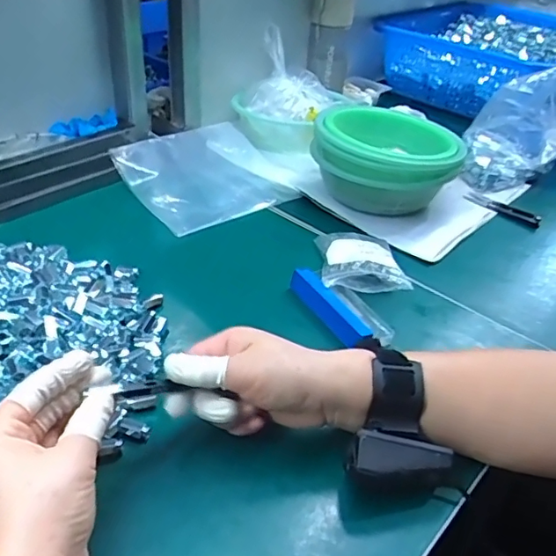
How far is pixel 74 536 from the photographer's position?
272 mm

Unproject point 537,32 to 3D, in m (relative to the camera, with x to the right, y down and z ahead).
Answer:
(0.543, -0.514, 1.138)

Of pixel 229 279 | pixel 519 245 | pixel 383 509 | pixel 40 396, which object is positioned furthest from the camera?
pixel 519 245

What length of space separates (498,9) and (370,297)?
0.97 metres

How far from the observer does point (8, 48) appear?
0.64 m

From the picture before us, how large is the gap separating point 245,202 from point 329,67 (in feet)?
1.19

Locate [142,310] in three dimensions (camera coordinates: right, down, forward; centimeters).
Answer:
(-12.6, 3.0, 50.4)

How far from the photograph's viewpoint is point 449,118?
1.01 m

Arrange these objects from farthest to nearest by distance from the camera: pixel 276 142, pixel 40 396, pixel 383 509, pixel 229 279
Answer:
1. pixel 276 142
2. pixel 229 279
3. pixel 383 509
4. pixel 40 396

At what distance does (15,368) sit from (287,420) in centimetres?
21.1

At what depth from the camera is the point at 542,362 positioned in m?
0.40

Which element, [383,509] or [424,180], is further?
[424,180]

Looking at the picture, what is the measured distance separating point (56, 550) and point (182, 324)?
27.3 cm

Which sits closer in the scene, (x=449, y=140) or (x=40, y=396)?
(x=40, y=396)

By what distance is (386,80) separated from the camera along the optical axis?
106.9 cm

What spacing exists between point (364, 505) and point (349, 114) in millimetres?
514

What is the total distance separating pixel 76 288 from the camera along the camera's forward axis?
1.667ft

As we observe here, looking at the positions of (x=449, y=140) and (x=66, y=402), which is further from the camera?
(x=449, y=140)

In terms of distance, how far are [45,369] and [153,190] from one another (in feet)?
1.29

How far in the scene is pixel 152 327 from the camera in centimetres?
48.3

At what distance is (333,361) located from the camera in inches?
14.70

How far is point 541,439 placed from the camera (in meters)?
0.39

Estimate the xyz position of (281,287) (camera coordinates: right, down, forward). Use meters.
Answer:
(0.003, 0.010, 0.576)
